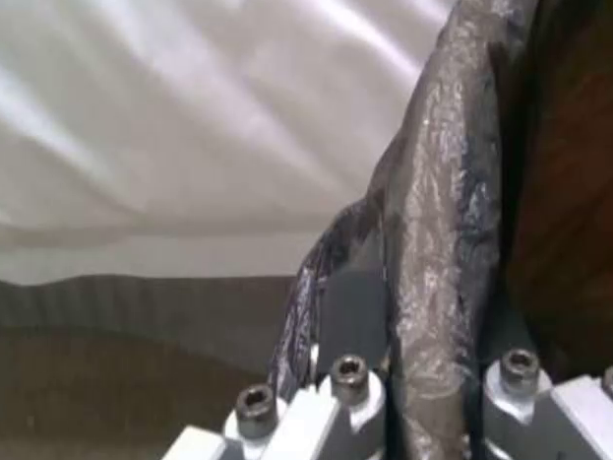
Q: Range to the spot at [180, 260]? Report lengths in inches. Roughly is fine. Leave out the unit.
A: 14
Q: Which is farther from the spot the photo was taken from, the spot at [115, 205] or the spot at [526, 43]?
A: spot at [115, 205]
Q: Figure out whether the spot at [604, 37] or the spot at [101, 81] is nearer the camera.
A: spot at [604, 37]
